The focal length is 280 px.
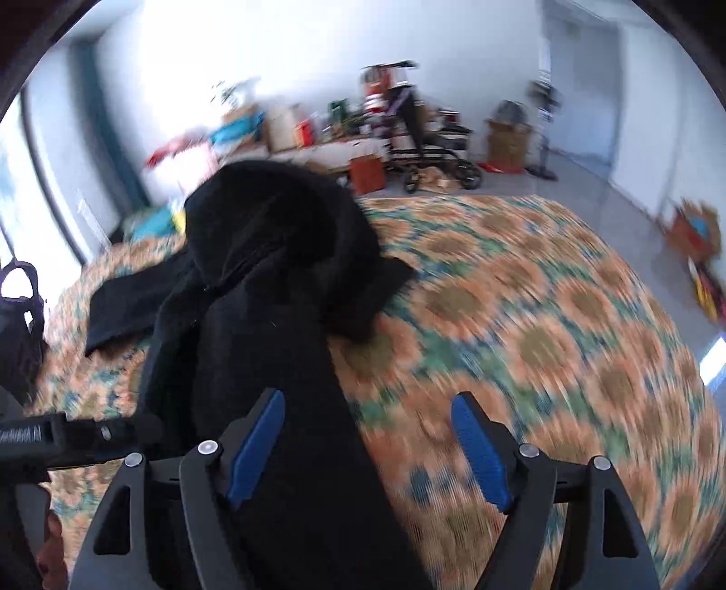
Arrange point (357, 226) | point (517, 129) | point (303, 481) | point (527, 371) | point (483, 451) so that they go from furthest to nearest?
point (517, 129) → point (357, 226) → point (527, 371) → point (303, 481) → point (483, 451)

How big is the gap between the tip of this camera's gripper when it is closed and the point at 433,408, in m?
0.069

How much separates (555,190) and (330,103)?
2.169 metres

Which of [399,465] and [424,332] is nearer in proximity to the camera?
[399,465]

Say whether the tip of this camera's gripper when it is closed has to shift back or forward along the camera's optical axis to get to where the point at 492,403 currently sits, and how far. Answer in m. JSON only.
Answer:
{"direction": "forward", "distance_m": 0.041}

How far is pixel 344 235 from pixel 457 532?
0.812ft

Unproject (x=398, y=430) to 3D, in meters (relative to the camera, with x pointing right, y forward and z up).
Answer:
(0.021, 0.170, -0.074)

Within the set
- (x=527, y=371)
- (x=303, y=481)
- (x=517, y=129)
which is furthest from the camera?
(x=517, y=129)

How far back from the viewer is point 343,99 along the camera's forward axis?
1875 millimetres

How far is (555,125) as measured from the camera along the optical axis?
7.369 ft

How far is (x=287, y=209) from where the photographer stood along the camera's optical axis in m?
0.256

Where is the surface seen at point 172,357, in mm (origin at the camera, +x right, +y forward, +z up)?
(-150, 177, -32)

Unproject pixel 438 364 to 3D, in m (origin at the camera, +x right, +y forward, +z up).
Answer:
(0.054, 0.200, -0.035)

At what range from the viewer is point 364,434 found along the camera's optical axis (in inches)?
6.75

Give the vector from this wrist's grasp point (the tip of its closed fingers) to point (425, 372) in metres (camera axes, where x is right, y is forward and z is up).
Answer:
(0.043, 0.068, -0.004)

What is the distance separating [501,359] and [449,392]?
0.051 m

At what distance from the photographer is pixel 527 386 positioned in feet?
0.564

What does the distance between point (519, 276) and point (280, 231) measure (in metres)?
0.249

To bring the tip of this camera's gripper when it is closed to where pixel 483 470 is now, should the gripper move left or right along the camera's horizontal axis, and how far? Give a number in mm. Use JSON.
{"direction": "right", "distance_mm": 37}

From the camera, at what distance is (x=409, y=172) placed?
6.385 feet

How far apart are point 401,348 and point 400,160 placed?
6.904ft

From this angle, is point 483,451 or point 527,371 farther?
point 527,371

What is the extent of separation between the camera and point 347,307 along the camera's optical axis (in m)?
0.249

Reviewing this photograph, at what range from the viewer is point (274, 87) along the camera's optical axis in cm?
173.2

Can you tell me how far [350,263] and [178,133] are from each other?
292.2cm

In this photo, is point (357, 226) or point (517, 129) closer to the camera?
point (357, 226)

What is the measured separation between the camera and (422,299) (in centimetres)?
25.1
